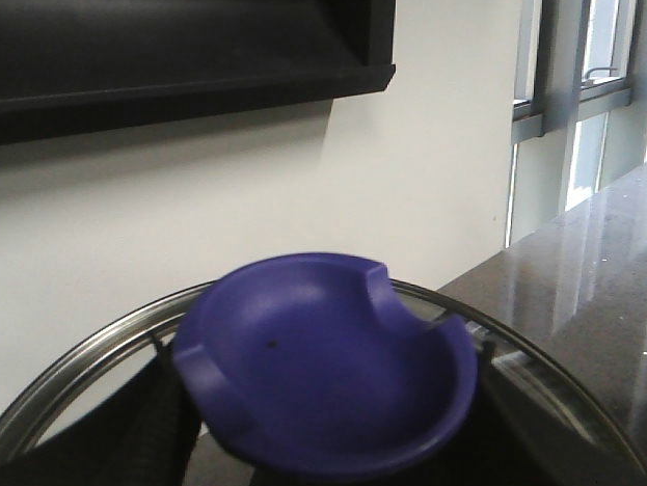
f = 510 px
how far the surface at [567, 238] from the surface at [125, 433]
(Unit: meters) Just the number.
0.915
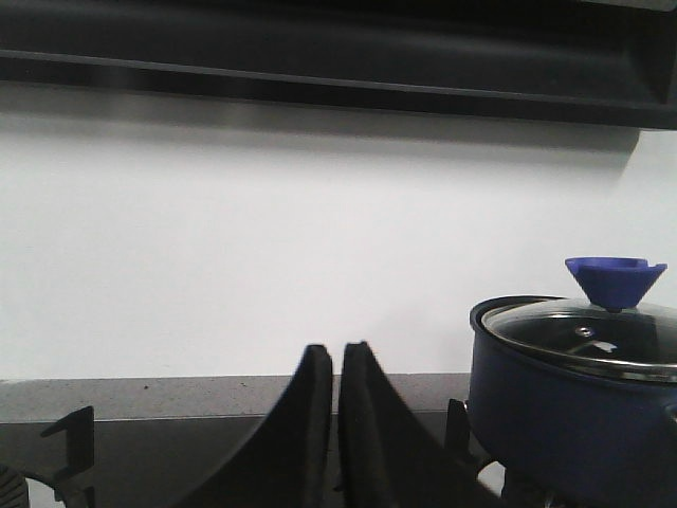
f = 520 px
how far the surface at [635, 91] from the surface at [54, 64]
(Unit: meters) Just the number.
0.556
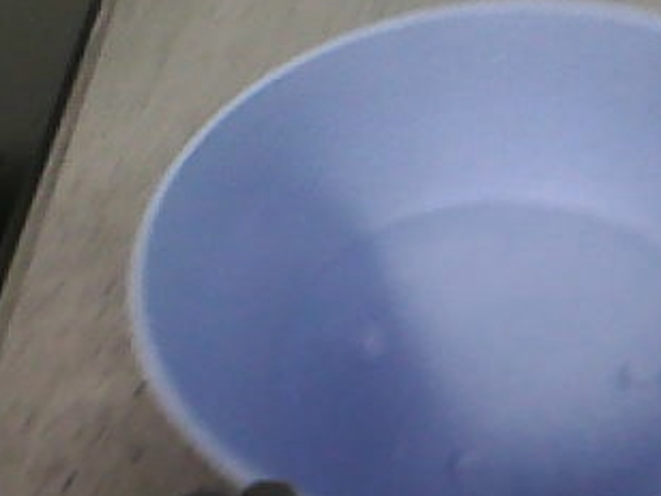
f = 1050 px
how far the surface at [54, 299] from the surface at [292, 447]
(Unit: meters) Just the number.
0.115
